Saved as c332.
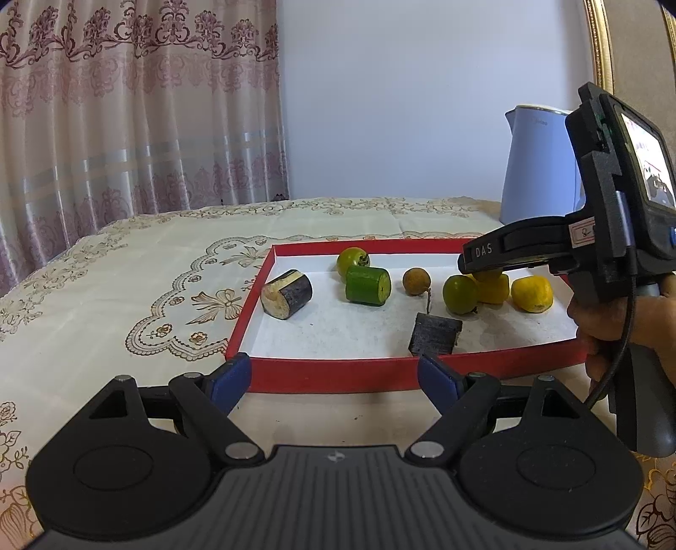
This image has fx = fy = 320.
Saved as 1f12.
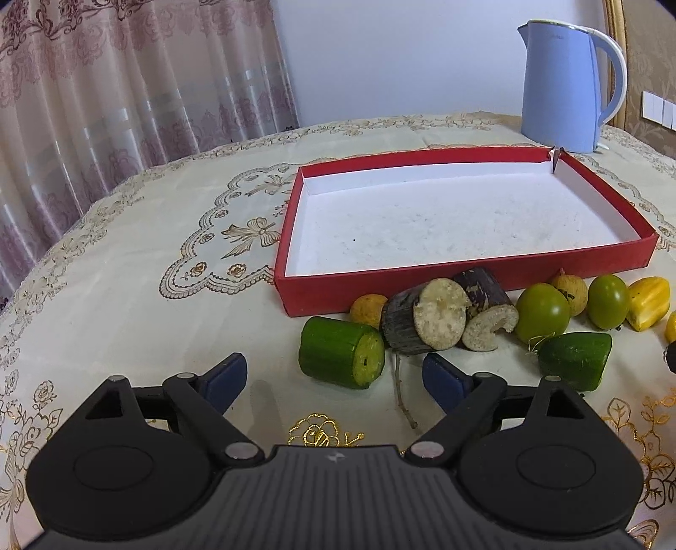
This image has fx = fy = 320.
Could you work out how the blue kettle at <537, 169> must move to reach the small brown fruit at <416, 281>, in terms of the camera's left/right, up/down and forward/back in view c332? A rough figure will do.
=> 26cm left, 19cm down, 13cm back
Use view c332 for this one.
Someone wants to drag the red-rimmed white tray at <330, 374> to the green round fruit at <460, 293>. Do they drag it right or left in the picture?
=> right
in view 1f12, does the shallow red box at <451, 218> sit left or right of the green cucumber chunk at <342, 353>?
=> right
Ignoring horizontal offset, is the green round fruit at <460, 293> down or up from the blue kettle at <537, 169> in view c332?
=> down
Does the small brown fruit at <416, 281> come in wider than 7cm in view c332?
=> no
